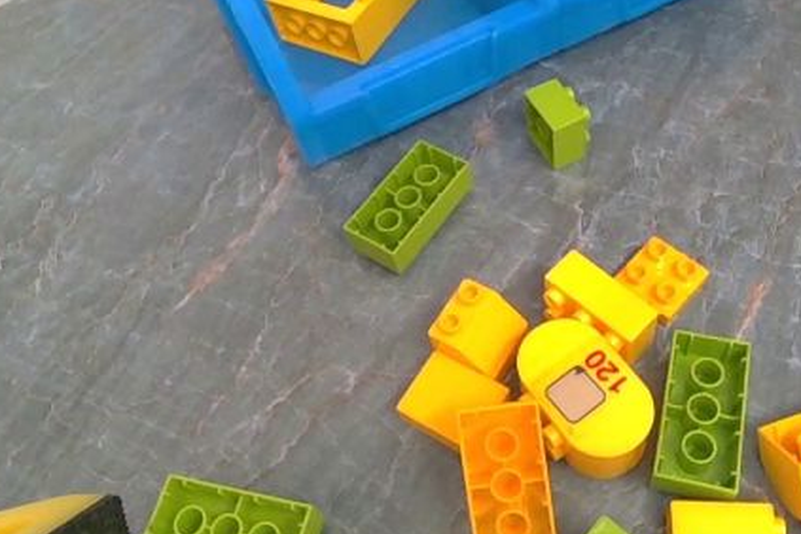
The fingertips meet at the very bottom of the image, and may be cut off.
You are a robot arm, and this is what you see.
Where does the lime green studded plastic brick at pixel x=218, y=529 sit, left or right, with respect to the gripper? Left
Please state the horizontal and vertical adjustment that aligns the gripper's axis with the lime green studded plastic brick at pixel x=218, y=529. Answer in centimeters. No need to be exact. Left 11 centimeters, then down 15 centimeters
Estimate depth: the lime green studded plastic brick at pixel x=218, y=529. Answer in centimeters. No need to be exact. 29 centimeters
